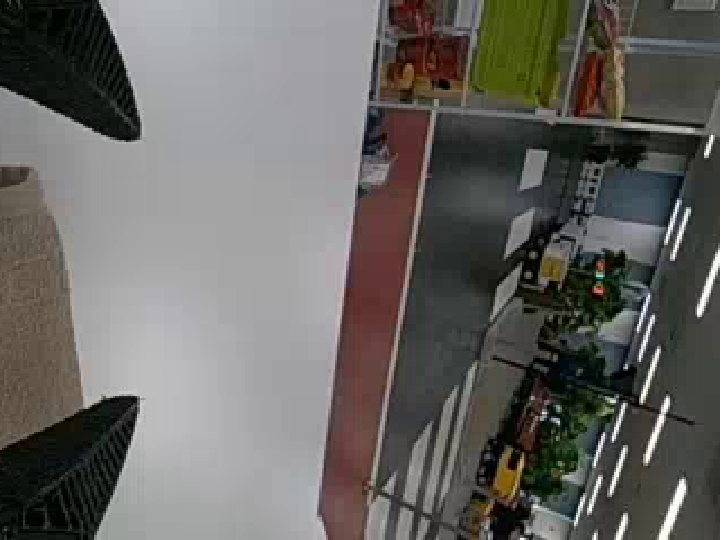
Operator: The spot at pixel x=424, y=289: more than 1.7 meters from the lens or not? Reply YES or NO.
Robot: YES
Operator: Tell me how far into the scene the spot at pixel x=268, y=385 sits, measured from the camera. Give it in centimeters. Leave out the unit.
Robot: 53.8
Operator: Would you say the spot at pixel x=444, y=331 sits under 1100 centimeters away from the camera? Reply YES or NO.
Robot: YES
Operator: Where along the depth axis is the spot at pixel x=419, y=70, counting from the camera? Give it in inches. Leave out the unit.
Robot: 59.7
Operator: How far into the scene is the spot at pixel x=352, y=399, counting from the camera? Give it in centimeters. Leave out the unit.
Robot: 307.2
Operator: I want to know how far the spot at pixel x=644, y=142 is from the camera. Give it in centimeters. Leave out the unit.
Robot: 1222.6
